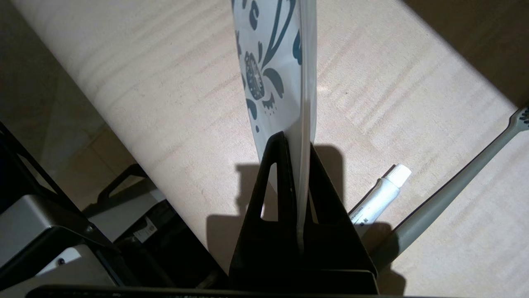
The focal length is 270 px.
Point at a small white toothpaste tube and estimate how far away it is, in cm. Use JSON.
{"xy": [382, 194], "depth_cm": 15.4}
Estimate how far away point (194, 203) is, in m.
0.174
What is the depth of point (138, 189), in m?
0.723
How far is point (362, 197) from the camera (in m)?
0.161
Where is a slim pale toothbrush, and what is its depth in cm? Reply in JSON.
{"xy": [454, 190], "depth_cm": 15.4}
